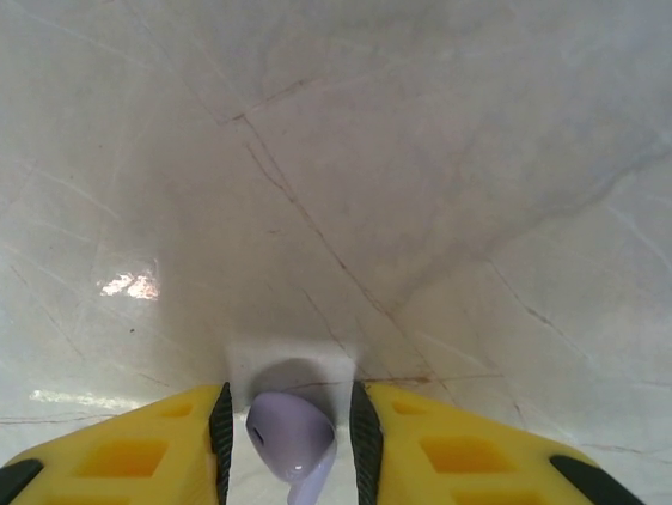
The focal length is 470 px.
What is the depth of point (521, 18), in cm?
6.1
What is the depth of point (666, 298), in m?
0.08
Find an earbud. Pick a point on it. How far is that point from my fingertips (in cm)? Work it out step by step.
Where the fingertips would meet: pixel (291, 408), depth: about 9.3 cm
Earbud: pixel (291, 433), depth: about 8.6 cm
Ahead = object depth - fingertip depth = 8.6 - 9.3 = -0.7 cm
Right of the fingertips: about 0.0 cm
Down from the fingertips: about 0.2 cm
Total distance = sqrt(ahead^2 + right^2 + down^2) = sqrt((-0.7)^2 + 0.0^2 + 0.2^2) = 0.7 cm
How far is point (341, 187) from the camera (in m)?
0.07
